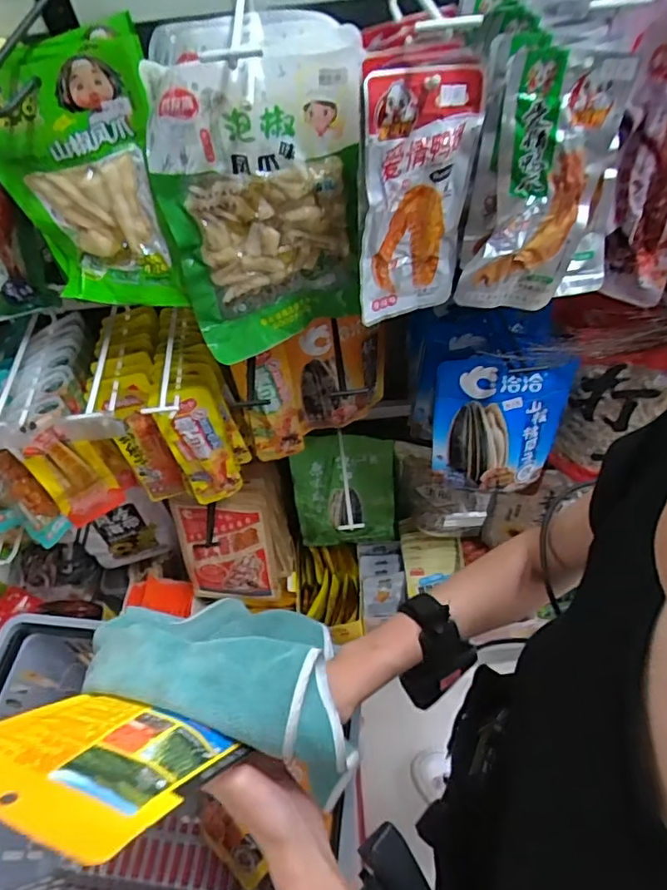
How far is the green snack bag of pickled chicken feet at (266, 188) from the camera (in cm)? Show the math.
Edge pixels: (248, 12), (266, 351)
True span ≈ 30.4 cm
Span in pixels = sqrt((266 - 248)^2 + (351 - 12)^2) = 339 px
Focal length ≈ 560 px
Depth = focal length * true span / span in pixels = 560 * 30.4 / 339 = 50.2 cm
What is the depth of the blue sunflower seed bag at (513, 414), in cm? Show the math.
Edge pixels: (433, 406), (566, 406)
True span ≈ 16.1 cm
Span in pixels = 566 - 433 = 133 px
Depth = focal length * true span / span in pixels = 560 * 16.1 / 133 = 67.8 cm
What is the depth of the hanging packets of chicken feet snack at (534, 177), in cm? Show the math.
Edge pixels: (577, 47), (516, 308)
True span ≈ 20.5 cm
Span in pixels = sqrt((577 - 516)^2 + (308 - 47)^2) = 268 px
Depth = focal length * true span / span in pixels = 560 * 20.5 / 268 = 42.8 cm
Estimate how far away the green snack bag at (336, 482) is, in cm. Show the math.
Edge pixels: (337, 432), (337, 544)
True span ≈ 20.0 cm
Span in pixels = 544 - 432 = 112 px
Depth = focal length * true span / span in pixels = 560 * 20.0 / 112 = 100.0 cm
